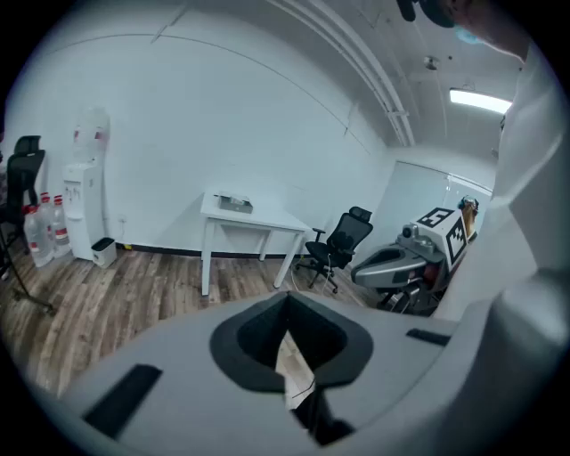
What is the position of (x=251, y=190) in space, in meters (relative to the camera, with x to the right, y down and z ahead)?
(-0.353, -0.377, 1.328)

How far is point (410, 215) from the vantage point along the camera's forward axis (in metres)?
1.913

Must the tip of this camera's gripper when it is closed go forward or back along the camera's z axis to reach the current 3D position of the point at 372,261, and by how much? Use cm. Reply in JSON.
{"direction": "forward", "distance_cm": 8.6}

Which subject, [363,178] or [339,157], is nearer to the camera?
[339,157]

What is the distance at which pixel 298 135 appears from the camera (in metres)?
1.313

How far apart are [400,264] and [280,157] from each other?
1.435 m

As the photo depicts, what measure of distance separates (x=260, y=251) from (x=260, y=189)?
799mm

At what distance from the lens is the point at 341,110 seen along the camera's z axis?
140.6 centimetres

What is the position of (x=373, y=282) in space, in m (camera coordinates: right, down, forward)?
(0.118, 0.076, 0.155)

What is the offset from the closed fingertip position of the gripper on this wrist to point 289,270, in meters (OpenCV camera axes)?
(0.033, 0.542, 1.671)

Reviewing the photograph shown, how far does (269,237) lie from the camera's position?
1606 millimetres

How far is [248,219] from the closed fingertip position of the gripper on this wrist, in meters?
0.767

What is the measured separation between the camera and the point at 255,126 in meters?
1.070

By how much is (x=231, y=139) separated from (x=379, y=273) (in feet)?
4.461

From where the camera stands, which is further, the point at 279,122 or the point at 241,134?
the point at 279,122

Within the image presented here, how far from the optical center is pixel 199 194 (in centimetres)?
108.5

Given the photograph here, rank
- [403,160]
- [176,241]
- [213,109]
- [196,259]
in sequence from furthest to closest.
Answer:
[403,160]
[196,259]
[176,241]
[213,109]

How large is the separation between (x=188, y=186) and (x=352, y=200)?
2.435 meters

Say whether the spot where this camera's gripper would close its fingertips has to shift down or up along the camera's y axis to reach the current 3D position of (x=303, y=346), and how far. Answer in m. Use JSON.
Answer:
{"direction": "down", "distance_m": 0.038}

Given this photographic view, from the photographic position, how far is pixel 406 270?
14.2cm

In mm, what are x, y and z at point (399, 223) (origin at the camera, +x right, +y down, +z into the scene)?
(2102, -52, 2060)

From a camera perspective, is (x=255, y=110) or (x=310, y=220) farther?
(x=310, y=220)

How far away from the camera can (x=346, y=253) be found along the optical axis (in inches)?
56.71

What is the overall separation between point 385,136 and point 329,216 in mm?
2161

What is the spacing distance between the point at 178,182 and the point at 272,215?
0.884 metres

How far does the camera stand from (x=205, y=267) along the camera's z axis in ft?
2.788

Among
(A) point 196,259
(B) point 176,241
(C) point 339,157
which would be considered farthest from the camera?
(C) point 339,157
